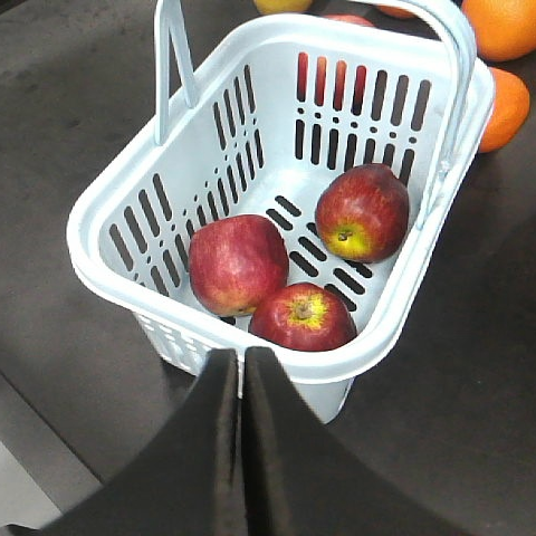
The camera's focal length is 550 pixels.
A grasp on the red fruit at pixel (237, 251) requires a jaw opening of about 7.4 centimetres.
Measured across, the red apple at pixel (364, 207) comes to 7.0 centimetres.
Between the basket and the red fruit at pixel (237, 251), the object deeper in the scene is the basket.
